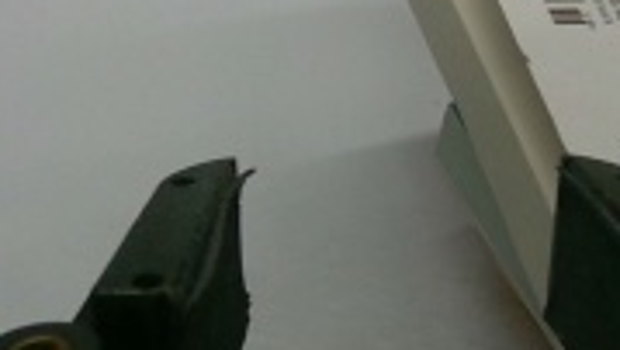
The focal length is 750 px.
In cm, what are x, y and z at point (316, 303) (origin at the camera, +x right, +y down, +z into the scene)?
(0.2, 3.0, 17.7)

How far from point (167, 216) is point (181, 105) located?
12.9cm

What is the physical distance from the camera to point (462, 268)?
0.596 ft

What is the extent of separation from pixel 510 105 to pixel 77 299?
0.356 ft

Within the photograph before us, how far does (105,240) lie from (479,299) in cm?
9.2

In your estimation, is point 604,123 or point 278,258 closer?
point 604,123

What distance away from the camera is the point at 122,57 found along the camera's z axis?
0.736 feet

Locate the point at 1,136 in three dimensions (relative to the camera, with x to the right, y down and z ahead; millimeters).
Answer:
(-84, -10, 208)

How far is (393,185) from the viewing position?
0.196 meters

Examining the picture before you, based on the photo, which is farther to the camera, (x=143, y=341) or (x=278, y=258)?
(x=278, y=258)

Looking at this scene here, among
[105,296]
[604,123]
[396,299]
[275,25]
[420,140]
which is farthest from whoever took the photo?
[275,25]

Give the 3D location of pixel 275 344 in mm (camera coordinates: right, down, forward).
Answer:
(-8, 38, 172)

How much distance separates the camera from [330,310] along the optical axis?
0.176 m

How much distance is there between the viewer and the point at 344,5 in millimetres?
236

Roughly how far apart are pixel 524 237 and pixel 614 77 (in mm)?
41

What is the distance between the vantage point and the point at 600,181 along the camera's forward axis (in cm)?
9.2

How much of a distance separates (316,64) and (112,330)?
0.513 ft

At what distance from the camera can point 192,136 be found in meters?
0.207

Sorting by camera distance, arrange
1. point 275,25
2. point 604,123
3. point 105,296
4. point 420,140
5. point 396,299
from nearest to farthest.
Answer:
point 105,296, point 604,123, point 396,299, point 420,140, point 275,25

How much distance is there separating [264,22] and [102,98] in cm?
5.4

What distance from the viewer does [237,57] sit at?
22.4cm

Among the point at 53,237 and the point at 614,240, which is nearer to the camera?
the point at 614,240

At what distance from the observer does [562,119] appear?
149 mm
